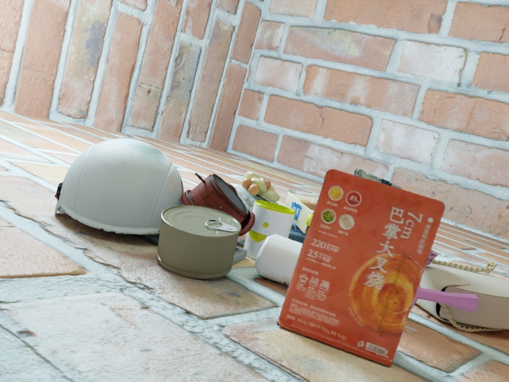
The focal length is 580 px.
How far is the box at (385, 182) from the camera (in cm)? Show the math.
Opposite edges: (359, 169), (433, 261)
Actual size ≈ 21.2 cm
Size in the image = √((433 − 359)² + (261 − 169)²) = 118 px
Distance = focal length × actual size / size in the image = 580 × 21.2 / 118 = 104.2 cm
